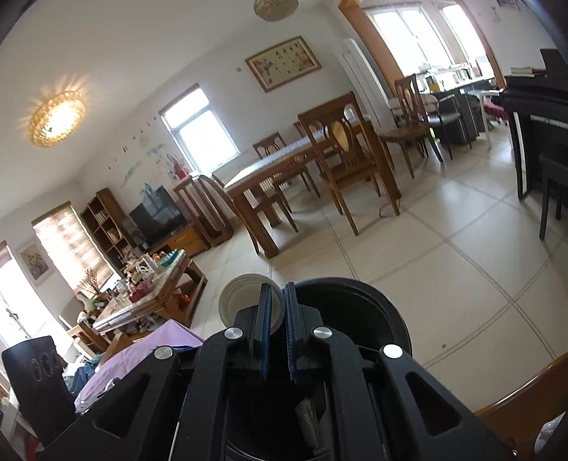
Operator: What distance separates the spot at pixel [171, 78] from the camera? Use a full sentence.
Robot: The camera's distance to the spot at pixel [171, 78] comes out to 9.3 ft.
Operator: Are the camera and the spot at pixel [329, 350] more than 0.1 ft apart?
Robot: Yes.
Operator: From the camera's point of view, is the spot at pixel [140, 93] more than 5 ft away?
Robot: Yes.
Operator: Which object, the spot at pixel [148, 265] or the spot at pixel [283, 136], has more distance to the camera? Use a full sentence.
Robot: Of the spot at pixel [148, 265] and the spot at pixel [283, 136], the more remote from the camera is the spot at pixel [283, 136].
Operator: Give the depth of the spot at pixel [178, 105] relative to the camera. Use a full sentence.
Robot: The picture puts the spot at pixel [178, 105] at a depth of 10.2 ft.
